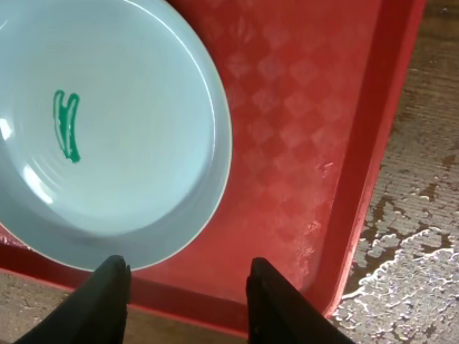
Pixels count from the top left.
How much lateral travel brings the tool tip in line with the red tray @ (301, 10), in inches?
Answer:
Right: 2.4 in.
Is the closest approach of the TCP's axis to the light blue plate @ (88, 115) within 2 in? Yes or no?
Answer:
No.
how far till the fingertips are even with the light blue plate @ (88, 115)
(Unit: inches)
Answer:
5.6 in.
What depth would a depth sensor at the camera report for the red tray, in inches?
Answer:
7.4 in.
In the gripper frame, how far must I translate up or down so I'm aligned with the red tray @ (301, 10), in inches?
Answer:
Up: 2.2 in.
